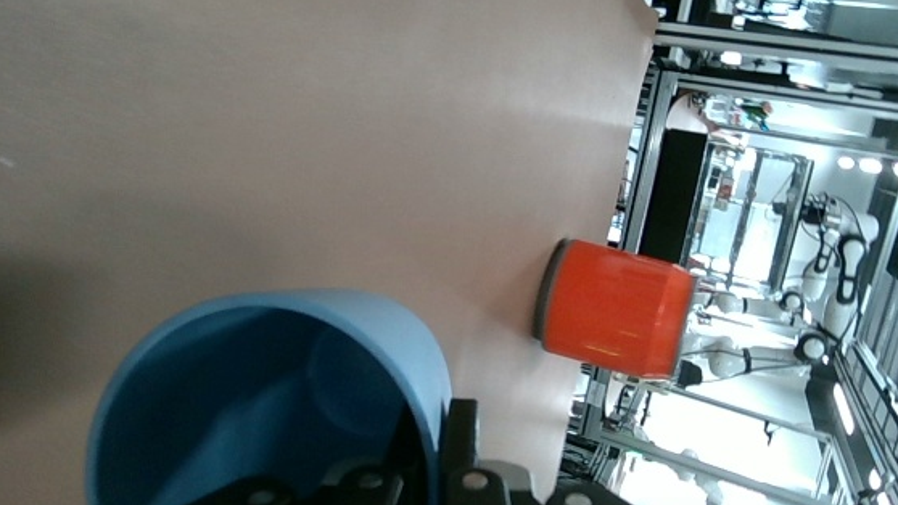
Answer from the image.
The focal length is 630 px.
**Question:** In this picture, how far from the camera is the orange can?
1) 0.851 m
2) 1.312 m
**Answer:** 1)

**Question:** How wide should I open the fingers to get around the orange can?
1) 0.199 m
2) 0.428 m
**Answer:** 1)

